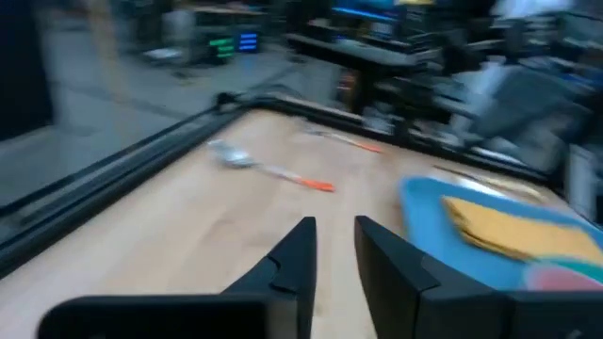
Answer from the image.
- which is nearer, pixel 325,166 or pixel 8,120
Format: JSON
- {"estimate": "pixel 325,166"}
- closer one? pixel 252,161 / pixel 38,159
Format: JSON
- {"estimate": "pixel 252,161"}
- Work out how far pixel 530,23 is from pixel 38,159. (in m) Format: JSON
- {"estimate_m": 2.341}
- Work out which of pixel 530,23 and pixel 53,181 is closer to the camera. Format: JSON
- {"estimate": "pixel 530,23"}
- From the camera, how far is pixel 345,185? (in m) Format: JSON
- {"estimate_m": 0.505}
